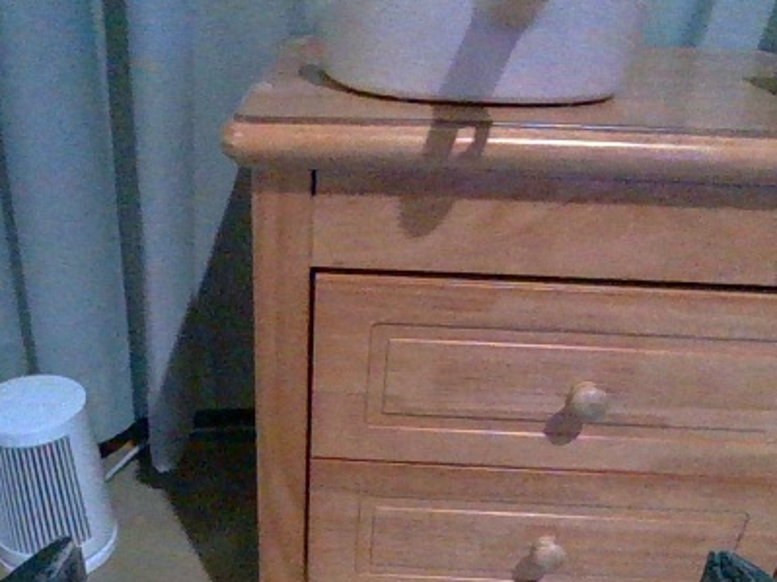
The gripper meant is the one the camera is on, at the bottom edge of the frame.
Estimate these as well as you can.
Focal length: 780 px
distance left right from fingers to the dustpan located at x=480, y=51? 0.082 m right, roughly.
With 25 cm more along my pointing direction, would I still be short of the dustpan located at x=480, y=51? Yes
